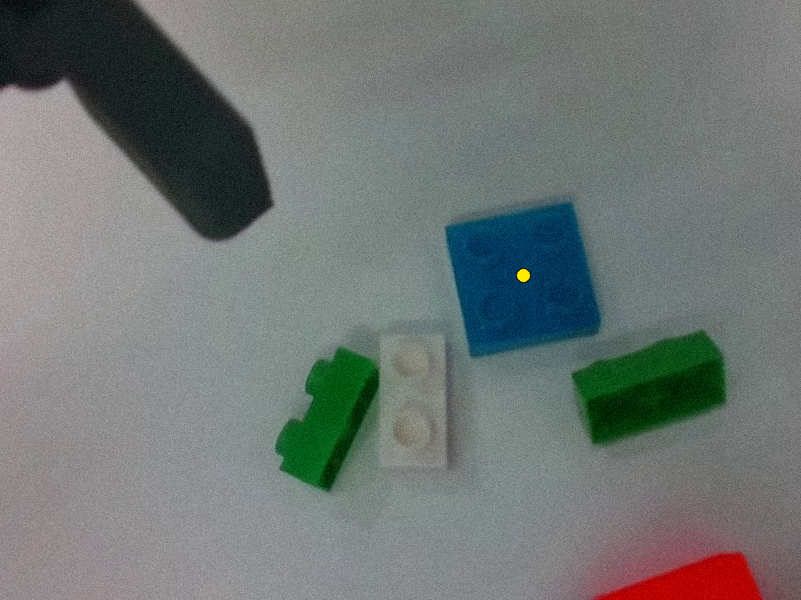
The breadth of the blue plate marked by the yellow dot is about 3.1 centimetres.
